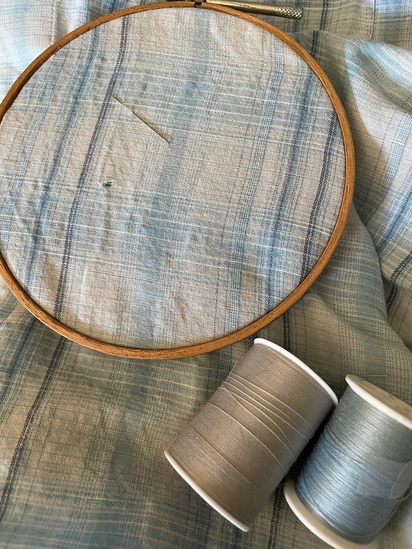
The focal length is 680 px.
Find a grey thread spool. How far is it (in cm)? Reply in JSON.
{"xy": [251, 432], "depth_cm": 24.2}
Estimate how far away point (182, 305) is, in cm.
26.3
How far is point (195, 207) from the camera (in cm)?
26.9
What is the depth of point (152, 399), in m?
0.275
